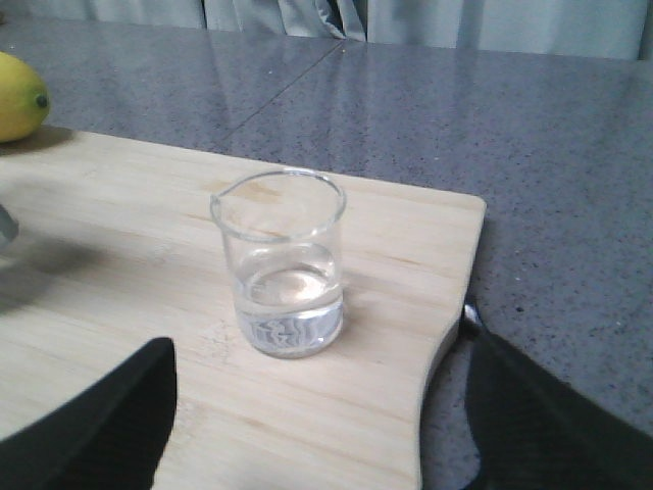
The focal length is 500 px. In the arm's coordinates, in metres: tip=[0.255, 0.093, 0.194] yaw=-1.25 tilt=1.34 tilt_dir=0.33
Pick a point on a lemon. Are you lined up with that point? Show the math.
Lemon: pixel (23, 91)
Going straight down, the gripper lands: below the picture
Gap right in the picture: about -0.200 m
Gap up in the picture: about 0.259 m
Picture right, in the arm's axes = (cos(yaw), sin(yaw)) = (cos(-1.25), sin(-1.25)) = (0.315, -0.949)
Picture up, in the arm's axes = (-sin(yaw), cos(yaw)) = (0.949, 0.315)
Move = gap right * picture right + gap up * picture up = -0.200 * (0.315, -0.949) + 0.259 * (0.949, 0.315) = (0.183, 0.271) m
Target = tip + move = (0.255, 0.093) + (0.183, 0.271) = (0.438, 0.364) m
Distance to move = sqrt(0.183^2 + 0.271^2) = 0.327 m
Lined up (within 0.02 m)? 0.327 >= 0.02, so no
